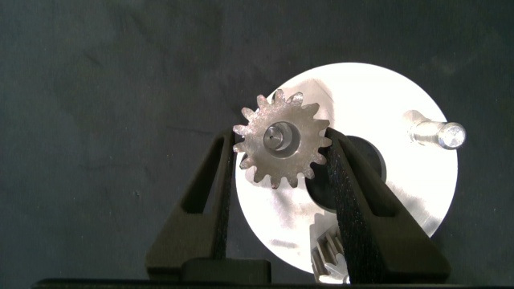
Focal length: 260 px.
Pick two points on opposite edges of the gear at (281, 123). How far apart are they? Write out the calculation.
Physical span: about 3.7 cm
Edges: (280, 89), (284, 176)
Span in pixels = sqrt((284 - 280)^2 + (176 - 89)^2) = 87 px
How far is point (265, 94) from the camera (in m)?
0.164
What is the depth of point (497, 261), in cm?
17.5
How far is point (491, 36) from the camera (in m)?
0.157
